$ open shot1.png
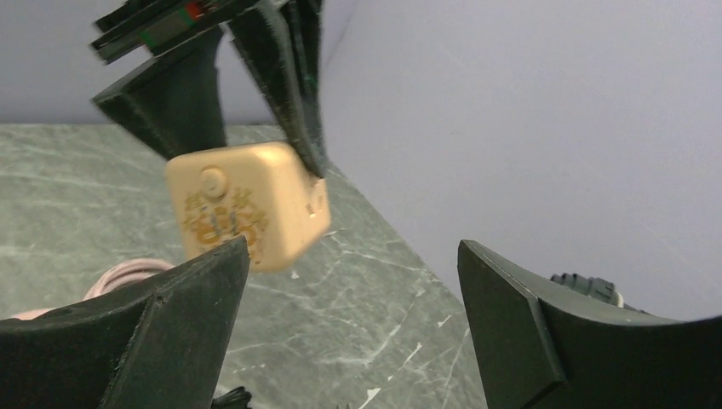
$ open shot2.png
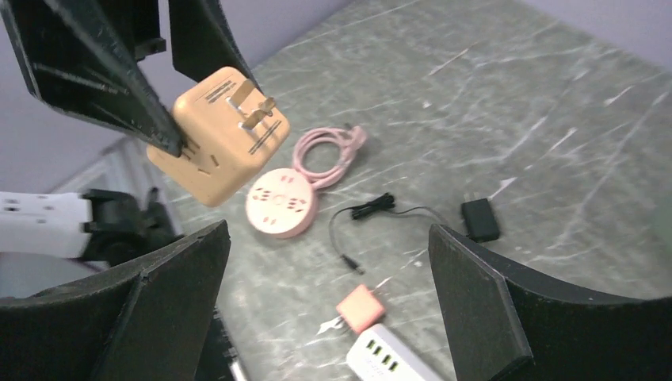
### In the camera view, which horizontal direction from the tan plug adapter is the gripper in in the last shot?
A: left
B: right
B

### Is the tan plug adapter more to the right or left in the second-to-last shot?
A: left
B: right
A

